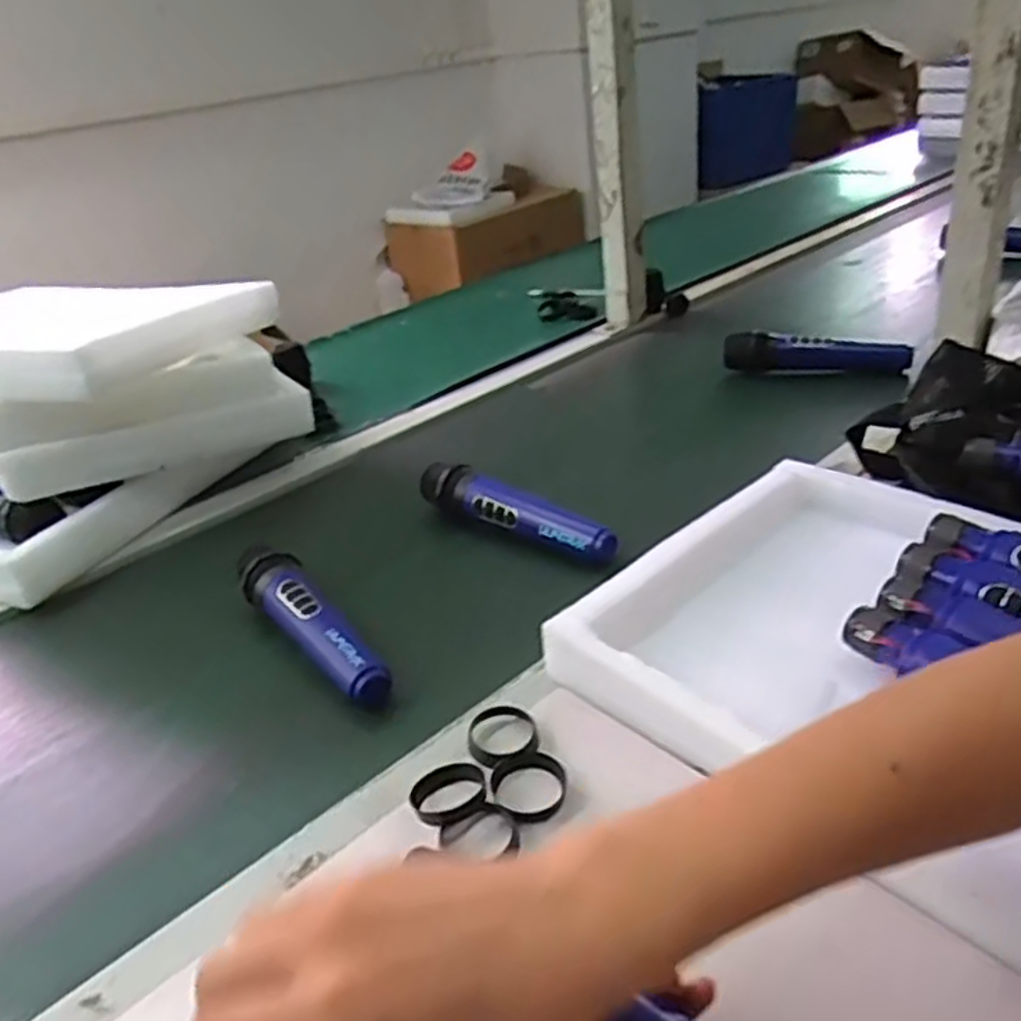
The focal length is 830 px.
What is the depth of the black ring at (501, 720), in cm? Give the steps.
Edge pixels: (467, 737), (539, 737)
Actual size across the line of sight ≈ 4.4 cm
Size in pixels = 539 - 467 = 72 px
Depth = focal length × actual size / size in pixels = 830 × 4.4 / 72 = 50.7 cm
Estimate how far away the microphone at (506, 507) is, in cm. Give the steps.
Edge pixels: (421, 475), (615, 557)
Actual size across the line of sight ≈ 18.2 cm
Size in pixels = √((615 - 421)² + (557 - 475)²) = 211 px
Depth = focal length × actual size / size in pixels = 830 × 18.2 / 211 = 71.6 cm
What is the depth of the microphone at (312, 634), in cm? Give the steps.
Edge pixels: (245, 555), (390, 698)
Actual size across the line of sight ≈ 15.0 cm
Size in pixels = √((390 - 245)² + (698 - 555)²) = 204 px
Depth = focal length × actual size / size in pixels = 830 × 15.0 / 204 = 61.0 cm
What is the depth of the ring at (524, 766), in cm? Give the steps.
Edge pixels: (489, 786), (567, 786)
Actual size across the line of sight ≈ 4.4 cm
Size in pixels = 567 - 489 = 78 px
Depth = focal length × actual size / size in pixels = 830 × 4.4 / 78 = 46.8 cm
